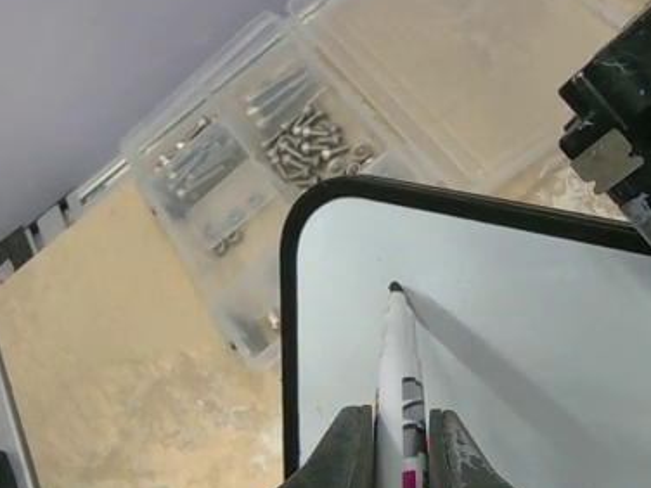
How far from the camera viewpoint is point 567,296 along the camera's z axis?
16.1 centimetres

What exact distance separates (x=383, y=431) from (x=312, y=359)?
0.089 m

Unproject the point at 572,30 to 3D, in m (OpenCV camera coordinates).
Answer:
(0.142, -0.123, 0.427)

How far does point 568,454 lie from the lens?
0.558 feet

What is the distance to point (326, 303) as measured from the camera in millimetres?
205

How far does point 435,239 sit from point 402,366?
0.131ft

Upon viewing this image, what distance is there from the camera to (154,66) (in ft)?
1.904

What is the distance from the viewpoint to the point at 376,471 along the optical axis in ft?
0.349

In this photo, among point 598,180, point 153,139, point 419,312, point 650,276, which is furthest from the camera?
point 153,139

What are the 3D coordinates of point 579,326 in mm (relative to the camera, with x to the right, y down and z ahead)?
(56, 18, 161)

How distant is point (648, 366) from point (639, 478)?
0.092 ft

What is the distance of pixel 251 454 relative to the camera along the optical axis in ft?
1.357

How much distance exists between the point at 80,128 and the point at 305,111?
0.198m

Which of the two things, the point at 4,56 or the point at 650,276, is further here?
the point at 4,56

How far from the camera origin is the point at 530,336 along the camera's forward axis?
0.169 meters

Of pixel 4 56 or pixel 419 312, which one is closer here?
pixel 419 312

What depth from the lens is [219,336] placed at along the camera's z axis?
1.495 ft

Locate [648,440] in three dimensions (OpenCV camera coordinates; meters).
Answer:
(0.072, 0.044, 0.158)

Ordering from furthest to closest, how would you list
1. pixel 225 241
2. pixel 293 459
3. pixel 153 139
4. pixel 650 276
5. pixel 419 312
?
pixel 153 139 > pixel 225 241 > pixel 293 459 > pixel 419 312 > pixel 650 276

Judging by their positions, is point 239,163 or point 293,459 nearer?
point 293,459

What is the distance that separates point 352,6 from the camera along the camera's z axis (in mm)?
511

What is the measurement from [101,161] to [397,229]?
0.478m

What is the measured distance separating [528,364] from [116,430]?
35.1 cm
